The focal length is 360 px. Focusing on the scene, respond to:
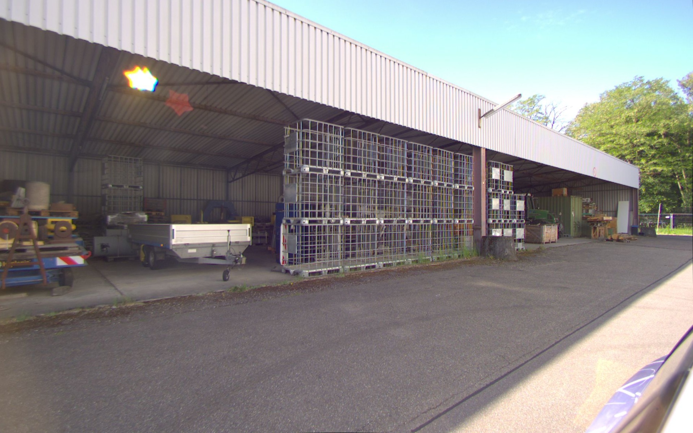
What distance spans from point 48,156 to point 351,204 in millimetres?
15598

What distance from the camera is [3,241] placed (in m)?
5.70

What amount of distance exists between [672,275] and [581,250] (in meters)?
6.37

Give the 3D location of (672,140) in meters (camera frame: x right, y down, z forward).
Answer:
(39.30, -8.23, 42.63)

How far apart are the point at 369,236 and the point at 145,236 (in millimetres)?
5753

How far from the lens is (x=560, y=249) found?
1558cm

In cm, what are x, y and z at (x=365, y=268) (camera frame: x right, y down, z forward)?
(61, 138, 918)

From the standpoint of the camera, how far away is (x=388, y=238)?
1086 cm

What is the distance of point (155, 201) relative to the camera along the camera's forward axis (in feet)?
50.6

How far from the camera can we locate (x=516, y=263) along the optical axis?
10.9 metres

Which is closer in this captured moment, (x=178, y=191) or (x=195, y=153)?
(x=195, y=153)

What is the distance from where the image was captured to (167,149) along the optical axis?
57.1ft

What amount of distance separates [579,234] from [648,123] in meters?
27.6

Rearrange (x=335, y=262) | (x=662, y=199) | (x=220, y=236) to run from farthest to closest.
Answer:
(x=662, y=199) → (x=335, y=262) → (x=220, y=236)

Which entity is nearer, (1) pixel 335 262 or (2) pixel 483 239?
(1) pixel 335 262

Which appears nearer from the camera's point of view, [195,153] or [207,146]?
[207,146]

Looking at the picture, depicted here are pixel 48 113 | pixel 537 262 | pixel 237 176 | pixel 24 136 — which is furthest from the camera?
pixel 237 176

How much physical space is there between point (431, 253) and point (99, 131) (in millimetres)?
13643

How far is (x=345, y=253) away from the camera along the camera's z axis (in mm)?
10474

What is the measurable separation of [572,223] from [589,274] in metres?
18.8

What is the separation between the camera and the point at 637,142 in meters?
40.8

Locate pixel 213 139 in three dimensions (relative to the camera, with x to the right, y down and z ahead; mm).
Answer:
(-5833, -3178, 16254)

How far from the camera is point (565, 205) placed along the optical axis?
25.2 m
